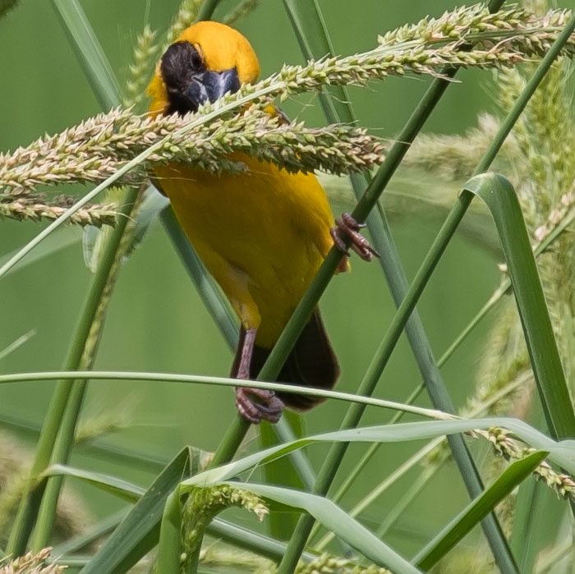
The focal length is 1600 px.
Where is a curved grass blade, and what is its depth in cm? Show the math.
Position in the image: (394, 433)
Edge pixels: (181, 486), (572, 440)
Apparent span = √((572 − 181)² + (486 − 440)²) = 394 px
Physical span ≈ 10.2 cm
Distance = focal length × physical span ÷ apparent span = 1600 × 10.2 ÷ 394 = 41.4 cm
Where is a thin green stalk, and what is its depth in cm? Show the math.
Position in the image: (64, 389)
Edge pixels: (12, 552), (131, 190)
Apparent span = √((131 − 12)² + (552 − 190)²) = 381 px
Physical span ≈ 12.1 cm
Distance = focal length × physical span ÷ apparent span = 1600 × 12.1 ÷ 381 = 50.8 cm
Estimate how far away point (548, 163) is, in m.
0.528
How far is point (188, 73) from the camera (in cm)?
70.8
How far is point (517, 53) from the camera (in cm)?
42.8
